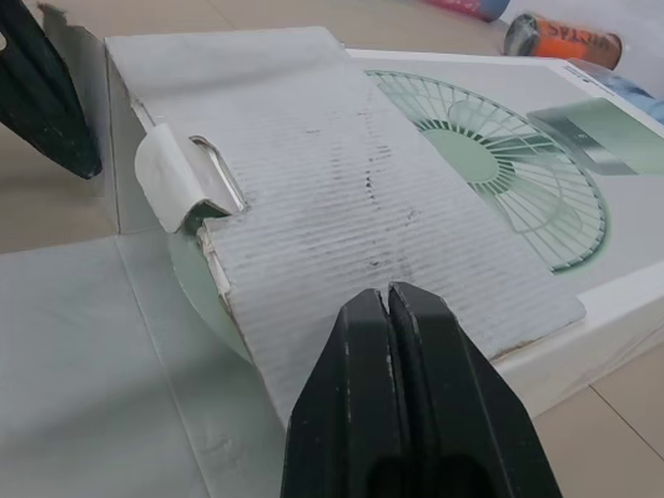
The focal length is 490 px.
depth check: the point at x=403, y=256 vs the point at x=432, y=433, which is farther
the point at x=403, y=256
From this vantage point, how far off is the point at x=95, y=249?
20.9 cm
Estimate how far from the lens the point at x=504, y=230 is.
13.6 cm
